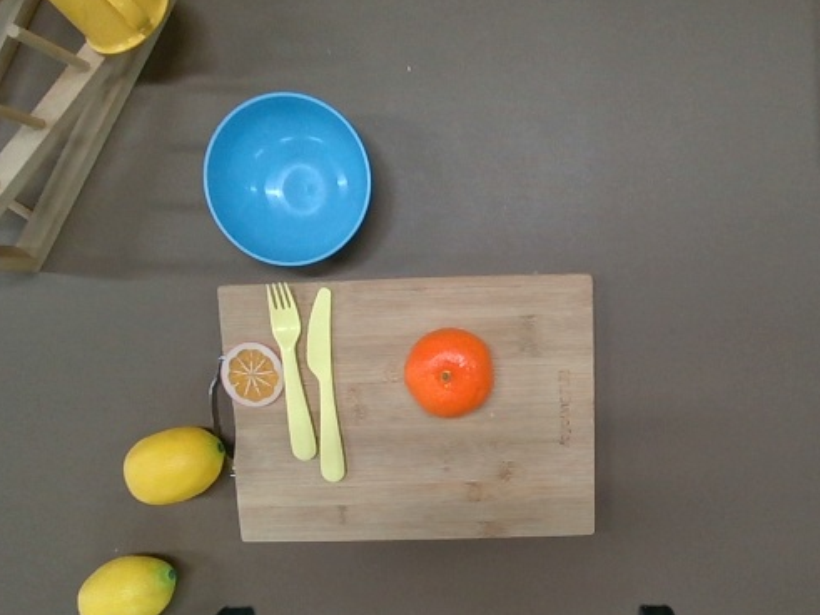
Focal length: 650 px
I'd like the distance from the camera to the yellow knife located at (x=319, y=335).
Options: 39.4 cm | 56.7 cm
56.7 cm
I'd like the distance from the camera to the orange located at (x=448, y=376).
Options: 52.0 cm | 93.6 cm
52.0 cm
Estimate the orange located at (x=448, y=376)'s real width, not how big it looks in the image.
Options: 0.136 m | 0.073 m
0.073 m
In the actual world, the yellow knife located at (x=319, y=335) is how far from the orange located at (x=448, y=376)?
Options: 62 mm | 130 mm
130 mm
